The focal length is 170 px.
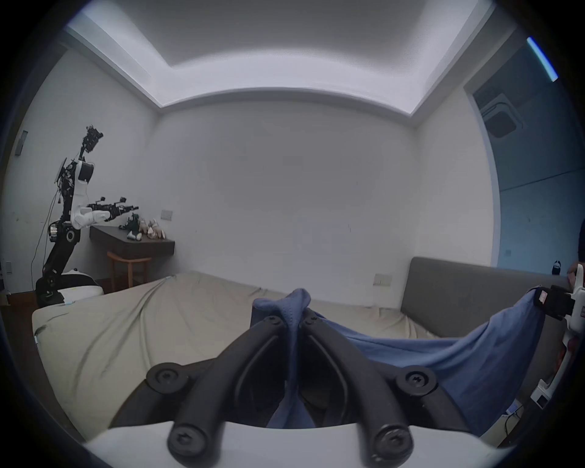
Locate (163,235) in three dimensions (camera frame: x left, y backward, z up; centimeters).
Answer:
(134.0, -147.4, -0.3)

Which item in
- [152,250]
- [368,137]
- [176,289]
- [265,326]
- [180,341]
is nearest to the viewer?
[265,326]

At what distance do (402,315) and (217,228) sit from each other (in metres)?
1.786

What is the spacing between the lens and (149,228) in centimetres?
135.7

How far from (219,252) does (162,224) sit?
0.794m

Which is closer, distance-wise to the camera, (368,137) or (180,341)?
(180,341)

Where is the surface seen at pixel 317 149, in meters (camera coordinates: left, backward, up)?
(-0.223, -1.418, 0.758)

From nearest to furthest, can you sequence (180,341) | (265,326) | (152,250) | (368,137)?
(265,326) → (180,341) → (152,250) → (368,137)

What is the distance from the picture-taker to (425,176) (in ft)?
4.080

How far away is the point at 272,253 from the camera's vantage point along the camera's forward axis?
1.425 meters

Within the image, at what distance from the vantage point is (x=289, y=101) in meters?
1.457

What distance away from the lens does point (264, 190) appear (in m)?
1.445

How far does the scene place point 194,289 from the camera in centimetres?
105.3

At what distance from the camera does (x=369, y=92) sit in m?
1.180

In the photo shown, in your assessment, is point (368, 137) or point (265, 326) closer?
point (265, 326)

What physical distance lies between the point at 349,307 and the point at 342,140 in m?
1.466

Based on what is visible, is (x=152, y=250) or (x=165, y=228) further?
(x=165, y=228)

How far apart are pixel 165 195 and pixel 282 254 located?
143.8 centimetres

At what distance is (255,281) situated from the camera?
142.9cm

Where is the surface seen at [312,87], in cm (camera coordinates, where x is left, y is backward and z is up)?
(-19.0, -126.4, 140.8)

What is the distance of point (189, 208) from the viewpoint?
150.1 cm

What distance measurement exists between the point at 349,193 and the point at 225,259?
3.981 ft

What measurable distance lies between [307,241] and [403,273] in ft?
3.028
